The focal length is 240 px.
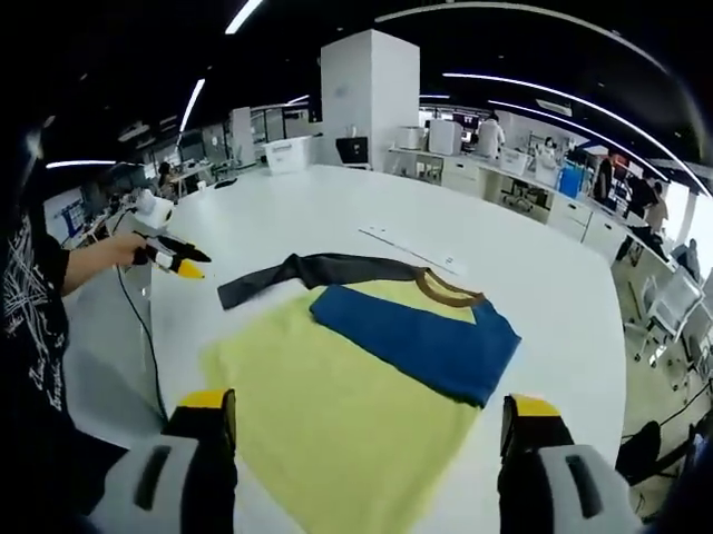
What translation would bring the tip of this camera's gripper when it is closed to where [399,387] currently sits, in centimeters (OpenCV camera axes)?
(2.9, 7.1, 14.1)

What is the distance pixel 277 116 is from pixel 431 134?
564.7cm

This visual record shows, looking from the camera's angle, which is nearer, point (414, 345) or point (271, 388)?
point (271, 388)

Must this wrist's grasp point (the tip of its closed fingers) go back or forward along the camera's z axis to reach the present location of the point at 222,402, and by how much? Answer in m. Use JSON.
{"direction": "back", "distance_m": 0.046}

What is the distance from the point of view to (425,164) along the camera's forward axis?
3.076 m

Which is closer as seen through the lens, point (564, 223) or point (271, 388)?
point (271, 388)

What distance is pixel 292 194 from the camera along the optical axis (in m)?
0.929

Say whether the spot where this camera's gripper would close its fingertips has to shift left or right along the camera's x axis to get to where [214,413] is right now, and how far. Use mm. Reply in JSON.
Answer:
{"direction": "left", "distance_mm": 75}

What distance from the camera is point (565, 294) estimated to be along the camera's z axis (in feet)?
1.316

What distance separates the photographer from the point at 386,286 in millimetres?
425

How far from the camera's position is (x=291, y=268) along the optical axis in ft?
1.499

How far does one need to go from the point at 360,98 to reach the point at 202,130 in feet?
17.881

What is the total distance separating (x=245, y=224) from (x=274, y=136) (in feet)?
21.886

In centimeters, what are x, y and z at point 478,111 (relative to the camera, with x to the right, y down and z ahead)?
(330.0, -514.4, 490.7)

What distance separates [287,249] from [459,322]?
41.3 centimetres

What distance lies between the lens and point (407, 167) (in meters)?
2.930

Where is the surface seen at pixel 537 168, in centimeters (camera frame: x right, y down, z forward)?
(157.6, -108.4, 153.3)

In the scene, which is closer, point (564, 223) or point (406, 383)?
point (406, 383)

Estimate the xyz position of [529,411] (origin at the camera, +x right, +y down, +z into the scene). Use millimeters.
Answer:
(71, 55, 73)

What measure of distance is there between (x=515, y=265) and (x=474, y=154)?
2.617 m

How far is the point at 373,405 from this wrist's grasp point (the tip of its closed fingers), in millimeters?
150

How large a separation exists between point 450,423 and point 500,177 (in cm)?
307.1

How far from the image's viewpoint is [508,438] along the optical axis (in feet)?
0.220

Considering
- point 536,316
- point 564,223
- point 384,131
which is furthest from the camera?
point 384,131

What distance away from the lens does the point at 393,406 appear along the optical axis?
249 mm

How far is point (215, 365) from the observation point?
28.3 cm

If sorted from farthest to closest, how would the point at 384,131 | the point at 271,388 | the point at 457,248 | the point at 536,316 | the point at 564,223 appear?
the point at 384,131 > the point at 564,223 > the point at 457,248 > the point at 536,316 > the point at 271,388
